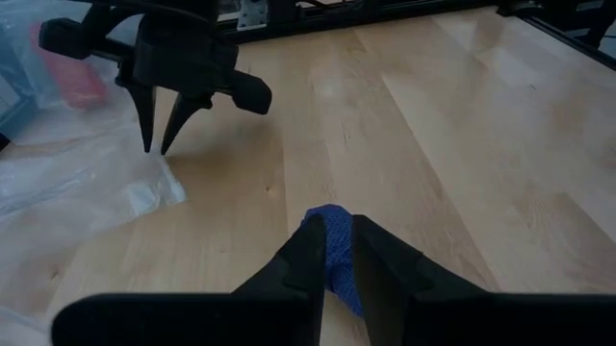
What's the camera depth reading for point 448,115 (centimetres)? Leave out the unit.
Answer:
31.9
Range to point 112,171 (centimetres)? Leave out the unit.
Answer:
31.2
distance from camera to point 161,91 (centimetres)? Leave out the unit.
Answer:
42.7
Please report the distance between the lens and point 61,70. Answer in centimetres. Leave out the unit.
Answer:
36.9
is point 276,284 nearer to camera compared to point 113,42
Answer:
yes
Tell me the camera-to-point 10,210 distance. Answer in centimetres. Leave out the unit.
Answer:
28.7
